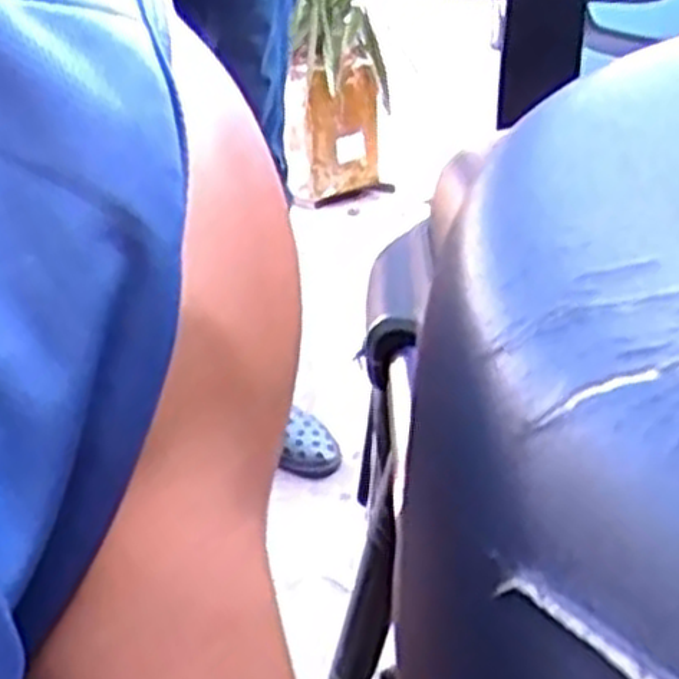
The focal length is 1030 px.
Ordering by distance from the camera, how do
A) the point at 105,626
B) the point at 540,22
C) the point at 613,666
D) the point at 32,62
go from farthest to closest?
1. the point at 540,22
2. the point at 105,626
3. the point at 32,62
4. the point at 613,666

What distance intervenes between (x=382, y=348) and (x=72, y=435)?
0.937ft

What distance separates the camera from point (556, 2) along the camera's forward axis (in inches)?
23.47

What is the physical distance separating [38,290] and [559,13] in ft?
1.517

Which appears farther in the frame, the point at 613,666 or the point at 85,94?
the point at 85,94

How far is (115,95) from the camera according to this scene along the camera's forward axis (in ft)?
0.726

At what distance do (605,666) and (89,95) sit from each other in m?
0.163

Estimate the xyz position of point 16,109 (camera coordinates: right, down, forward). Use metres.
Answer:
(-0.067, -0.048, 0.216)

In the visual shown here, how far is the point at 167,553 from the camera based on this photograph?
0.254 metres

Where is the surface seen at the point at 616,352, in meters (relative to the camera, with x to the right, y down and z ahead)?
(0.035, 0.002, 0.129)

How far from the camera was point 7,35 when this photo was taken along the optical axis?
0.216 m

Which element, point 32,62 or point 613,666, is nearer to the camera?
point 613,666

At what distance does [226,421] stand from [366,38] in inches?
84.53

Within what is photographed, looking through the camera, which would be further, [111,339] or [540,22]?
[540,22]

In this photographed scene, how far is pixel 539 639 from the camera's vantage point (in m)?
0.113

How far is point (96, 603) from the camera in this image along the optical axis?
251mm

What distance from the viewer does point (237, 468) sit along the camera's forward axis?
269 millimetres

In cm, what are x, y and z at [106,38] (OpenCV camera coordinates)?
(-5.1, -6.6, 22.5)

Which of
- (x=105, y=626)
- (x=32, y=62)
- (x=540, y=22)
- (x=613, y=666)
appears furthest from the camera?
(x=540, y=22)

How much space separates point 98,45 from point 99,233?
41mm

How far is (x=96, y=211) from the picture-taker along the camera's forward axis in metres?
0.218

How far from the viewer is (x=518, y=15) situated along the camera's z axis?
0.597m
